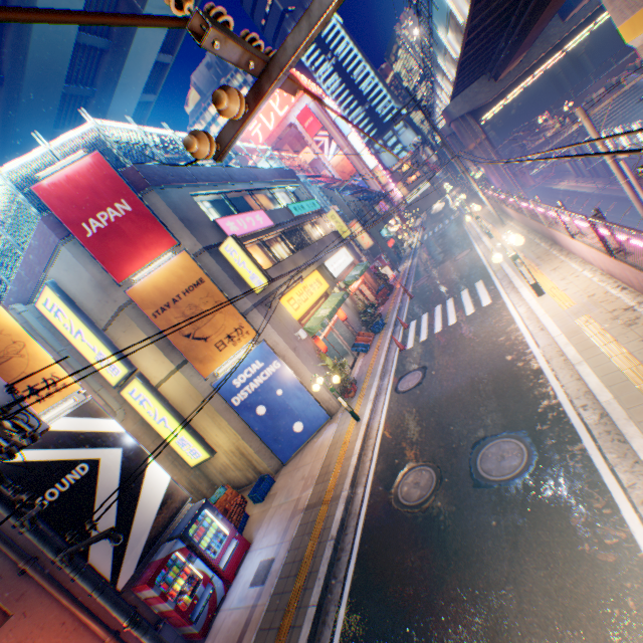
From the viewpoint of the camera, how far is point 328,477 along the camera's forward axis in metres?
10.1

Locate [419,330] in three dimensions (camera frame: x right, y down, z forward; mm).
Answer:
(4823, 420, 15828)

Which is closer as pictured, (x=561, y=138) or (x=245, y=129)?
(x=245, y=129)

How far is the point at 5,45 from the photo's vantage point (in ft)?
55.2

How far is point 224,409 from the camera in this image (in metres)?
12.6

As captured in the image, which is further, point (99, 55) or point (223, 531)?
point (99, 55)

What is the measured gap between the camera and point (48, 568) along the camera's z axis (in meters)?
7.29

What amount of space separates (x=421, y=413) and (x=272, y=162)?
3967 cm

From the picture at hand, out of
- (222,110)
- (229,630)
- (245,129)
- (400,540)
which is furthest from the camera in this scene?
(229,630)

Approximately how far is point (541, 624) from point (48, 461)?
34.4 ft

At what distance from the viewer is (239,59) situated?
1530 mm

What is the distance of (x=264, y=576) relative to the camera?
8359 mm

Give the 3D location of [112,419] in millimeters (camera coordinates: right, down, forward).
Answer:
(-6251, 2923, 9594)

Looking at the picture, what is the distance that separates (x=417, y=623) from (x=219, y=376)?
9.59m

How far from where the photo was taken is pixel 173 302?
40.1 ft

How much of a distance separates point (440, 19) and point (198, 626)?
26309 millimetres

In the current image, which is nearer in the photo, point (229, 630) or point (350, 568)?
point (350, 568)

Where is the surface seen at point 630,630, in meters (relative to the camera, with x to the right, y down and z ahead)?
(3.53, 3.53, 3.67)

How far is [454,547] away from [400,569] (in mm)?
1183

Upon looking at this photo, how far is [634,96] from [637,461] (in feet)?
126

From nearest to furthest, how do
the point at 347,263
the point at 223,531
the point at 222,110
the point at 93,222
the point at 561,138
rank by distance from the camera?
the point at 222,110, the point at 223,531, the point at 93,222, the point at 347,263, the point at 561,138

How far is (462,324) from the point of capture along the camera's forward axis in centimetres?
1310

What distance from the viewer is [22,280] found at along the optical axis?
13.1 m
